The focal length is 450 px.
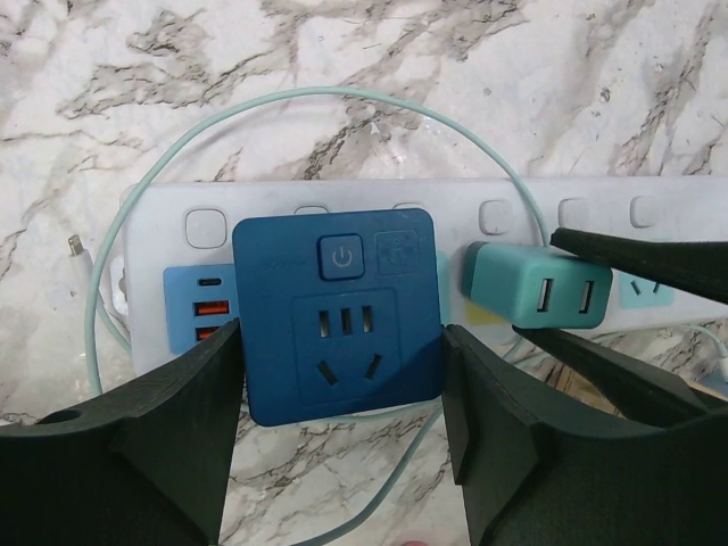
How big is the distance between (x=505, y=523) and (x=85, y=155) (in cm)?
20.7

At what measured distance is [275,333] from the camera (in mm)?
124

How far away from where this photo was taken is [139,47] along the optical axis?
0.633 ft

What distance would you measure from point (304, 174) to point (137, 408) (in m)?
0.152

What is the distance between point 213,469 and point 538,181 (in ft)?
0.611

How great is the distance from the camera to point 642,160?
259mm

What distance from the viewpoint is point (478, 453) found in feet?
0.343

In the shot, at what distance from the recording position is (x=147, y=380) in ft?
0.312

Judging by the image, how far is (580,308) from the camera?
16.3 centimetres

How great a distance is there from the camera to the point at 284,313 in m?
0.124

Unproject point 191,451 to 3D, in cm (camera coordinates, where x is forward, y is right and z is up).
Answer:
(9.5, -3.8, -3.7)

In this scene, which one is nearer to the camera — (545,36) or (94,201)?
(94,201)

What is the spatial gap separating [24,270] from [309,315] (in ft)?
0.467

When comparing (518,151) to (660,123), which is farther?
(660,123)

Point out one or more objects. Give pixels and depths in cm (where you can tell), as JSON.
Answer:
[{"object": "dark blue adapter", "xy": [342, 324], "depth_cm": 13.0}, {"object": "socket", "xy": [535, 193], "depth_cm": 21.2}, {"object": "thin mint-green cord", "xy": [203, 126]}]

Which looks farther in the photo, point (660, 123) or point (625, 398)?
point (660, 123)

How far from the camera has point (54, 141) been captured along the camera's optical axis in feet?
0.611

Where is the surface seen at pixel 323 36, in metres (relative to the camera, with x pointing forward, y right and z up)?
(0.212, -0.021, 0.116)
